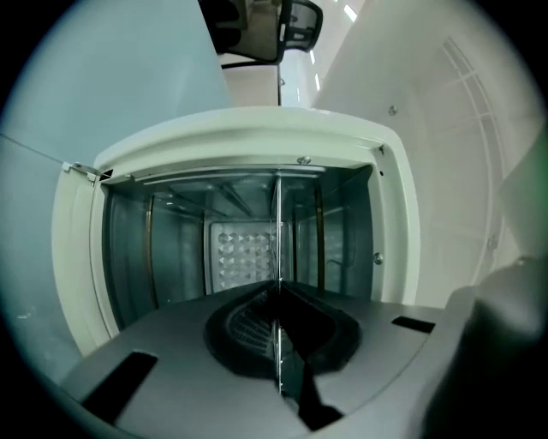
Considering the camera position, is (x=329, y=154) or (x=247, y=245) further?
(x=247, y=245)

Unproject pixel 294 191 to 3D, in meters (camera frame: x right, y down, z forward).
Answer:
(0.018, -0.026, 0.122)

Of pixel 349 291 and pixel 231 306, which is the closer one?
pixel 231 306

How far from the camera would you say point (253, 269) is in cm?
29.4

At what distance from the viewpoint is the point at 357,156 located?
6.3 centimetres

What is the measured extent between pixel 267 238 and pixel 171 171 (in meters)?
0.251

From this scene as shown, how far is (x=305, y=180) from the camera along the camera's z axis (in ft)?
0.348

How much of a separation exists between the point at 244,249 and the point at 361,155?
288mm

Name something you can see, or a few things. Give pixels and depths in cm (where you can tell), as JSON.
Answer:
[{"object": "rack", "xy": [278, 249]}, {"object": "dimpled back panel", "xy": [244, 258], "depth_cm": 29.6}]

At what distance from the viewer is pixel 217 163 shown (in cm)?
6.4

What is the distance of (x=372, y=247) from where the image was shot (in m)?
0.068

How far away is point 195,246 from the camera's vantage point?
24.7 cm

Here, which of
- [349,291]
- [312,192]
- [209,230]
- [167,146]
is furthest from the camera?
[209,230]

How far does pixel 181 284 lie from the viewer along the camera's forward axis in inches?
7.46

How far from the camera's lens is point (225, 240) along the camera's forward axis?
29.7 cm

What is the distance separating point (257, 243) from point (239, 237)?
45 millimetres

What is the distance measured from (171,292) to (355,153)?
0.282 m

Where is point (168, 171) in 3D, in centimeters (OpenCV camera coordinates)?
(-6.7, -2.9, 6.4)
